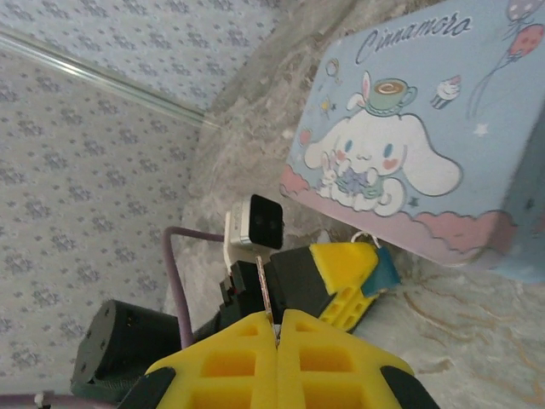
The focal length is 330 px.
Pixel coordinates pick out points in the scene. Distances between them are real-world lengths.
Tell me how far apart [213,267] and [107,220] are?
0.374m

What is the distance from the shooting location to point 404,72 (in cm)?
18.2

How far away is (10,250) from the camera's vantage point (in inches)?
26.28

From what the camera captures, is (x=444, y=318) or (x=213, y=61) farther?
(x=213, y=61)

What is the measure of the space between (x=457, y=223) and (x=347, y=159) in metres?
0.086

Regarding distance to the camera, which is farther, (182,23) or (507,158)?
(182,23)

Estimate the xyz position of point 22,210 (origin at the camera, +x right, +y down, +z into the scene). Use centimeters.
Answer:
(-52.8, 1.3, 69.2)

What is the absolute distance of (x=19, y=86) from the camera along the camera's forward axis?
0.736 m

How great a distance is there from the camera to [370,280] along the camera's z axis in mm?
206

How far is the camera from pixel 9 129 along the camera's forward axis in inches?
27.95

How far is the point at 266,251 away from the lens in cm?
27.8

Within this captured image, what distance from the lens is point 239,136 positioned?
606 millimetres

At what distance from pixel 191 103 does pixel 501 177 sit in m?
0.892

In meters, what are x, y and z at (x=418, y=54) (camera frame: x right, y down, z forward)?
(0.077, -0.080, 0.175)

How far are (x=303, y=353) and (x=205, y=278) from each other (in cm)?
51.4

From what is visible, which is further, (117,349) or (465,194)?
(117,349)

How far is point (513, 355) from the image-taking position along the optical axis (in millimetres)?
170

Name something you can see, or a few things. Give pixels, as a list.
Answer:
- key (265, 290)
- purple cable (172, 273)
